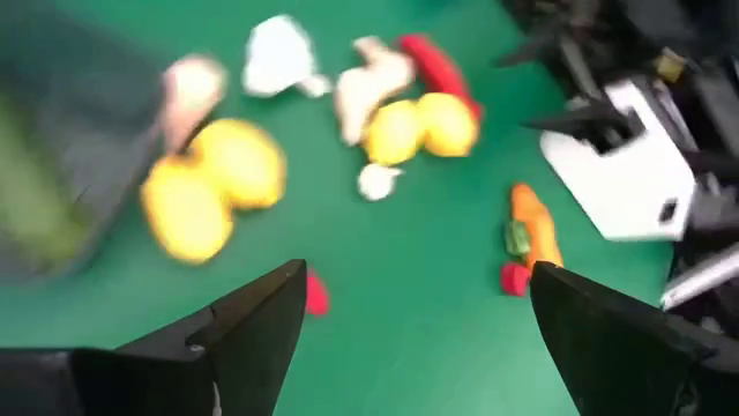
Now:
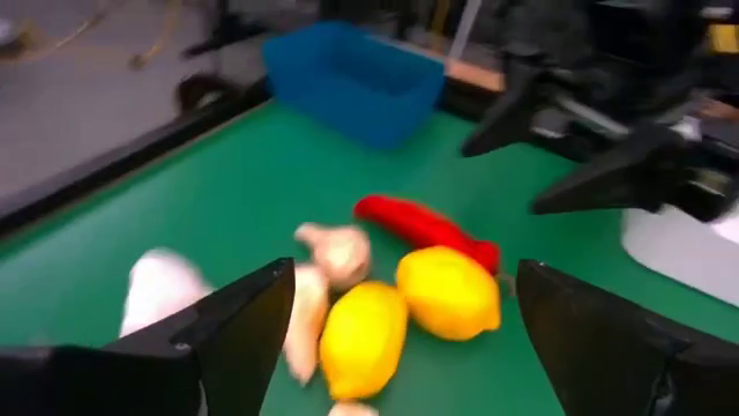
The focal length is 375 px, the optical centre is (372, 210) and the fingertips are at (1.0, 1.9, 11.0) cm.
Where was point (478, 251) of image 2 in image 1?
[473, 108]
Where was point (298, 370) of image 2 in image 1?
[348, 137]
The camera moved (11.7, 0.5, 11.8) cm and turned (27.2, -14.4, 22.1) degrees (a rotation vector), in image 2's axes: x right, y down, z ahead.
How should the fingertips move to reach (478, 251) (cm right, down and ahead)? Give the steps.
Match in image 1: (473, 108)
Lens distortion: small
Corrected for the turn = (473, 108) rotated by (-27.2, 14.4, -22.1) degrees = (561, 233)
Disparity in x = 561 − 478 = 83 px
Pixels from centre = 561 − 372 = 189 px
Depth = (focal length × move right − pixels from centre × move ahead) ÷ disparity = (375 × 11.7 − 189 × 11.8) ÷ 83 = (4387.5 − 2230.2) ÷ 83 = 2157.3 ÷ 83 = 26.0 cm
Right of the camera = (x − centre x) × depth ÷ focal length = (478 − 372) × 26.0 ÷ 375 = 7.3 cm
Down from the camera = (y − centre y) × depth ÷ focal length = (251 − 210) × 26.0 ÷ 375 = 2.8 cm
From the fingertips = (right, down, depth) − fingertips = (7.3, 2.8, 26.0) − (1.0, 1.9, 11.0) = (6.3, 0.9, 15.0) cm
Is that point where the fingertips would close? no
